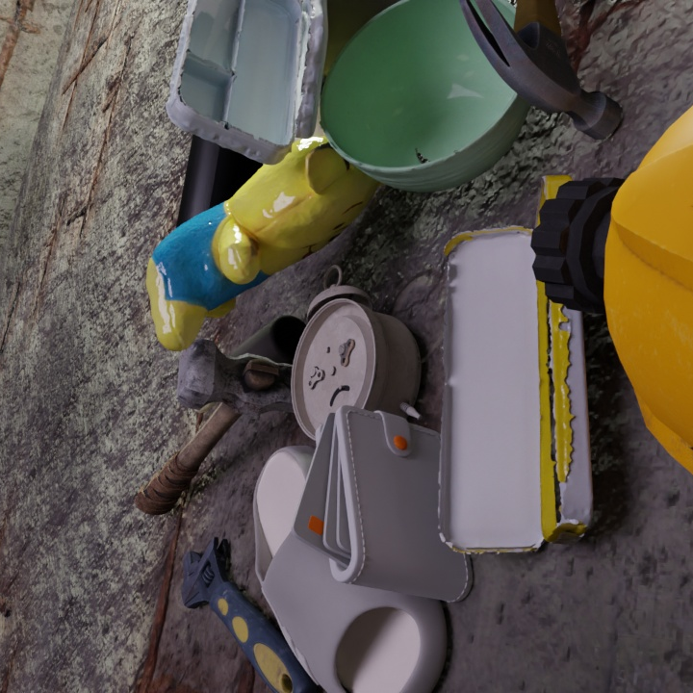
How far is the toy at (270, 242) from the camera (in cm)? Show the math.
Edge pixels: (157, 336), (372, 177)
Physical span ≈ 21.1 cm
Span in pixels = sqrt((372 - 157)^2 + (336 - 177)^2) = 267 px
Focal length ≈ 880 px
Distance from the camera = focal length * physical span / span in pixels = 880 * 21.1 / 267 = 69.5 cm
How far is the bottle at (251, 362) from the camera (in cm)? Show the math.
Edge pixels: (181, 362), (293, 362)
Physical span ≈ 10.6 cm
Span in pixels = 293 - 181 = 112 px
Distance from the camera = focal length * physical span / span in pixels = 880 * 10.6 / 112 = 83.3 cm
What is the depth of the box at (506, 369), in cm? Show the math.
Edge pixels: (516, 225), (516, 553)
Physical span ≈ 18.8 cm
Span in pixels = 553 - 225 = 328 px
Distance from the camera = focal length * physical span / span in pixels = 880 * 18.8 / 328 = 50.4 cm
